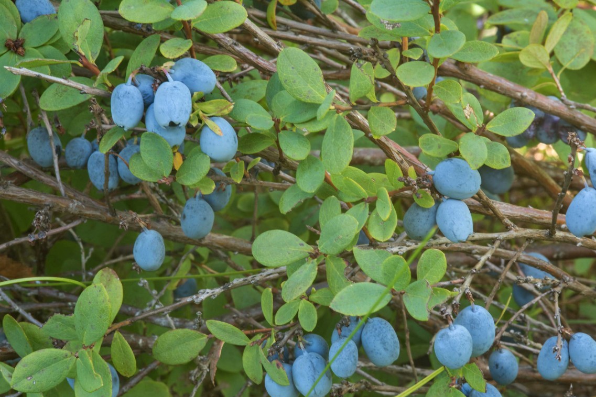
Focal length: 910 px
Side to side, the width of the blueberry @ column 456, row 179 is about 0.01 metres.
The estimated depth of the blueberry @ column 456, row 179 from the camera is 0.20 metres.
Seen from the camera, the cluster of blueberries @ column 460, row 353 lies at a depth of 0.20 metres.
